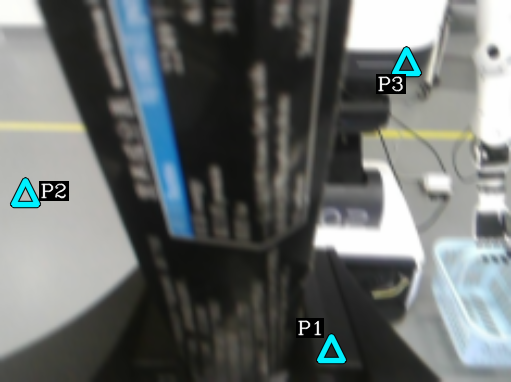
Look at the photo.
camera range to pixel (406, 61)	79.7 centimetres
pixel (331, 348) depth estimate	7.5 centimetres
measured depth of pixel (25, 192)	173.0 centimetres
